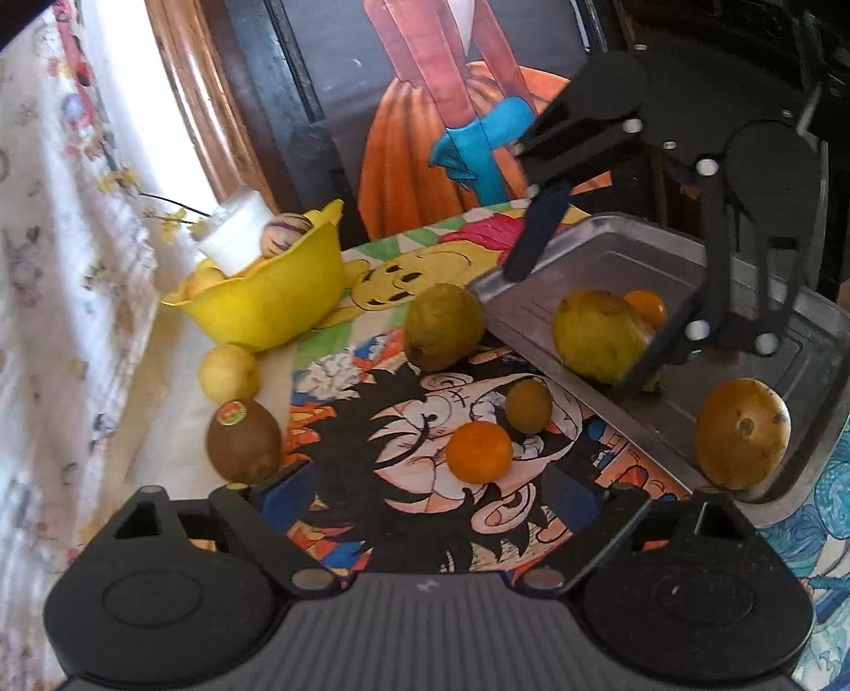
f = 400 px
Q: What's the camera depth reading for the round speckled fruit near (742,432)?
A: Around 12.4 cm.
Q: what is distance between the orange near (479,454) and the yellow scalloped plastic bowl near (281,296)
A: The distance is about 24.2 cm.
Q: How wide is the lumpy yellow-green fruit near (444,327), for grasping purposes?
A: roughly 5.2 cm
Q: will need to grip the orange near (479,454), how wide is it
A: I'd say 3.3 cm.
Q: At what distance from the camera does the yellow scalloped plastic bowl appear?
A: Looks like 33.5 cm.
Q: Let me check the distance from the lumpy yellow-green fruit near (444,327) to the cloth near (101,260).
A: Somewhere around 29.5 cm.
